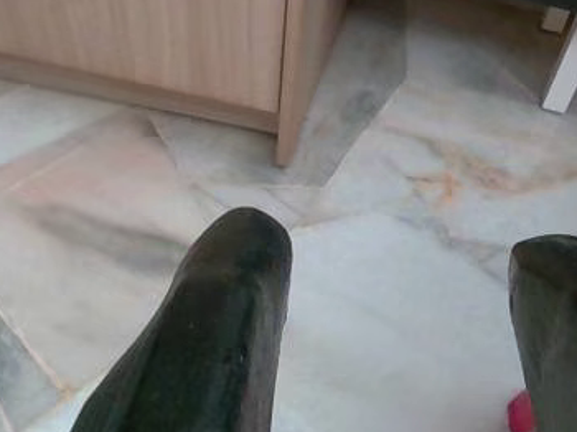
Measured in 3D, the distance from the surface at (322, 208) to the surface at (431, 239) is 14.4 centimetres.
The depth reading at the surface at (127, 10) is 77.0 centimetres.
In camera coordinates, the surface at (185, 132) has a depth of 92.8 centimetres.
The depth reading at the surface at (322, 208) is 85.6 centimetres.
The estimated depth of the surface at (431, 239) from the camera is 83.6 centimetres.
